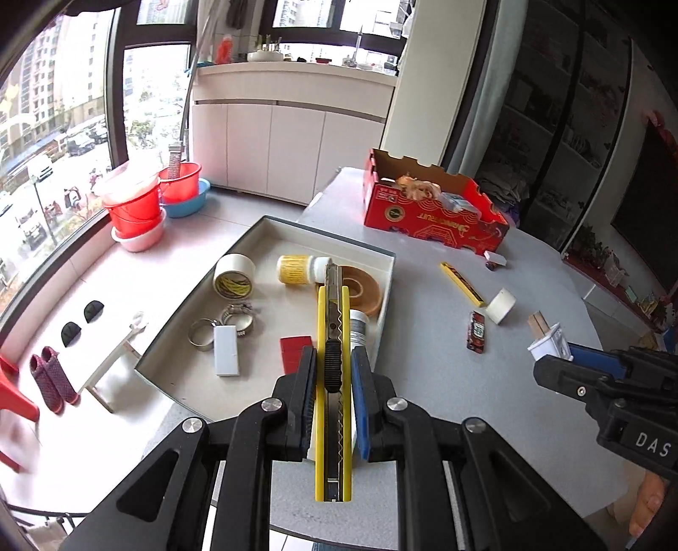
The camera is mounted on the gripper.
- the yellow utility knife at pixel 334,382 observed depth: 11.2 centimetres
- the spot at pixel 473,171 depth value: 86.3 centimetres
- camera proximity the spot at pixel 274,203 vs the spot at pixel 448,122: The spot at pixel 448,122
